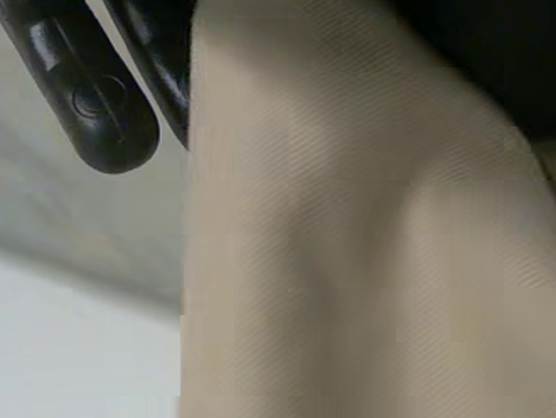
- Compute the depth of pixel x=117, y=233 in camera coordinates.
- 68.4 centimetres or so.
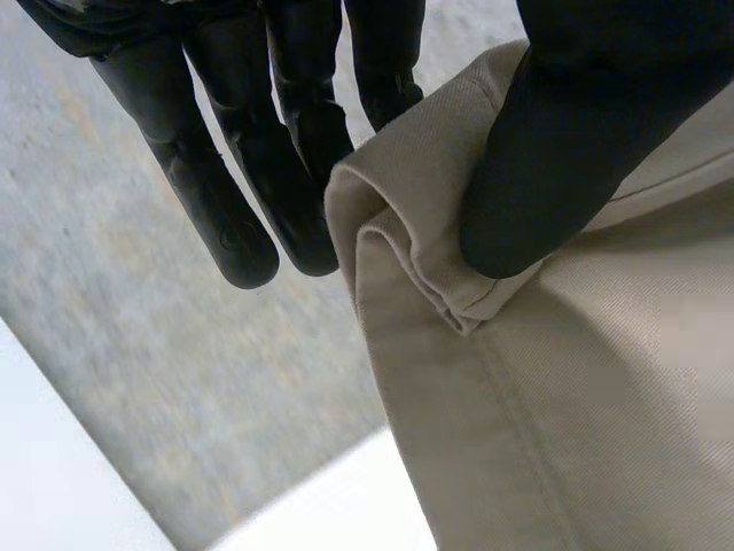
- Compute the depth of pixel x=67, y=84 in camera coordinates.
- 58.0 centimetres or so.
